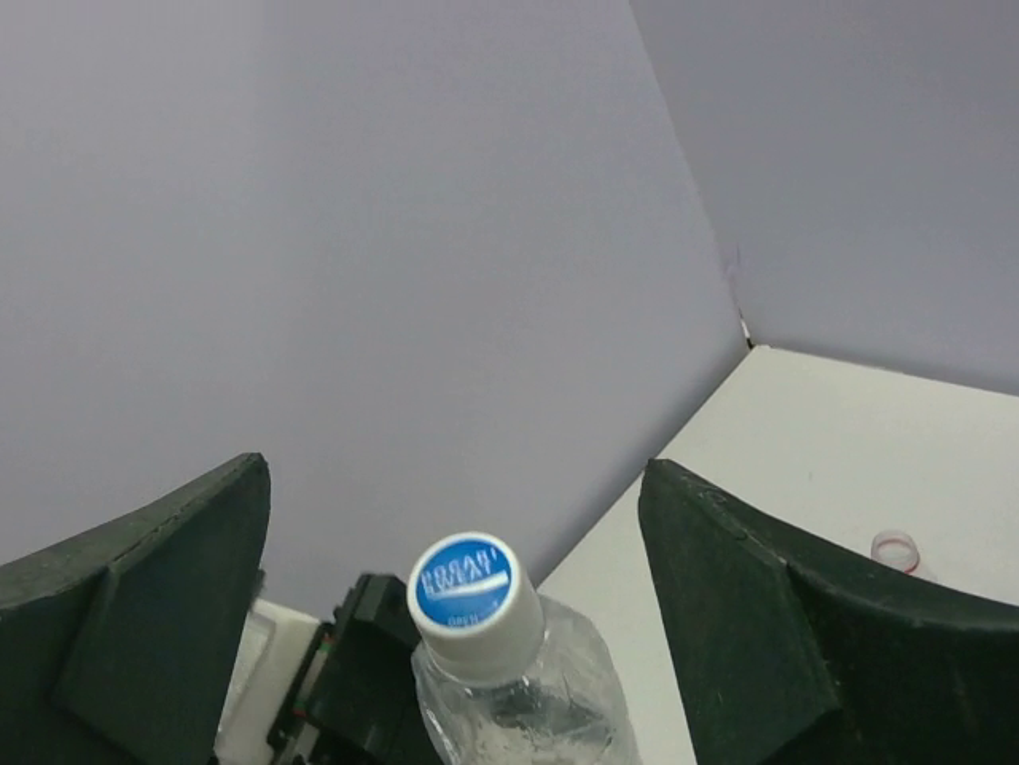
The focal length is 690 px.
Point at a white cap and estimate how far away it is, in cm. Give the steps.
Location: (473, 604)
Opposite edges: (443, 540), (509, 678)
Span in the image = sqrt((509 - 443)^2 + (678 - 540)^2) = 153 px
Actual span ≈ 4.1 cm
Distance = focal length * actual span / span in the image = 690 * 4.1 / 153 = 18.5 cm
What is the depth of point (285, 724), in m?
0.257
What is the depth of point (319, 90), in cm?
60.2
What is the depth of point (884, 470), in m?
0.763
